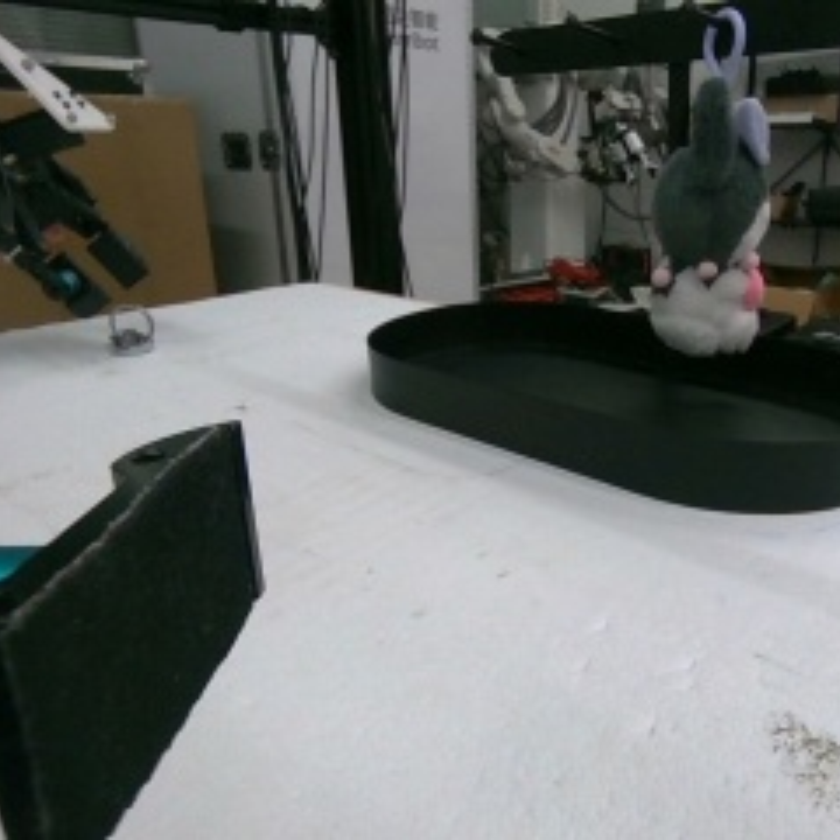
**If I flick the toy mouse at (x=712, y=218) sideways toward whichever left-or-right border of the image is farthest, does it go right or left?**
left

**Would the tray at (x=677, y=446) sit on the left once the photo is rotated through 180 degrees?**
yes

